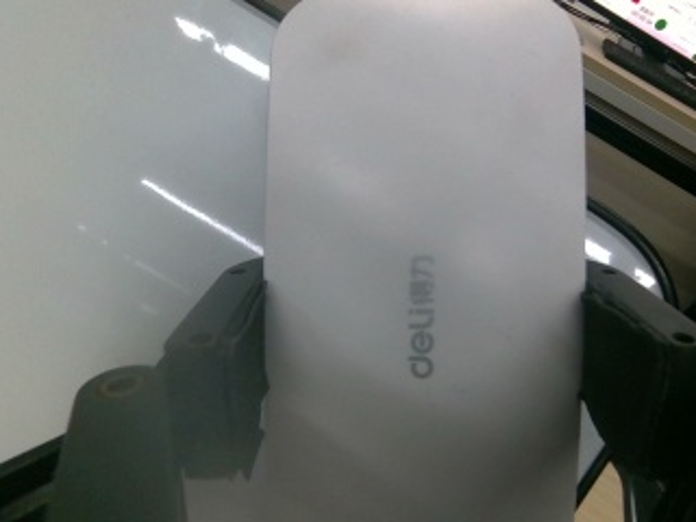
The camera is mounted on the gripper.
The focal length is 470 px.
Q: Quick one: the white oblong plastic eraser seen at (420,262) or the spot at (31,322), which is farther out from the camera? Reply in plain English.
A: Looking at the spot at (31,322) and the white oblong plastic eraser seen at (420,262), the one further back is the spot at (31,322).
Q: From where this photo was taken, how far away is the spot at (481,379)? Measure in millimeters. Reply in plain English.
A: Measured from the camera, the spot at (481,379) is 84 mm away.
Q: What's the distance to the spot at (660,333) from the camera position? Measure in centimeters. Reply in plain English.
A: In this image, the depth of the spot at (660,333) is roughly 6.7 cm.
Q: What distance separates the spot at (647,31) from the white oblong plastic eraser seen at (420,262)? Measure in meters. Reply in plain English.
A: Straight-line distance, the spot at (647,31) to the white oblong plastic eraser seen at (420,262): 1.542 m.
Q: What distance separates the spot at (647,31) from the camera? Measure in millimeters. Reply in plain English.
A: Relative to the camera, the spot at (647,31) sits at a depth of 1241 mm.
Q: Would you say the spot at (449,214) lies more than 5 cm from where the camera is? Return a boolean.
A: True
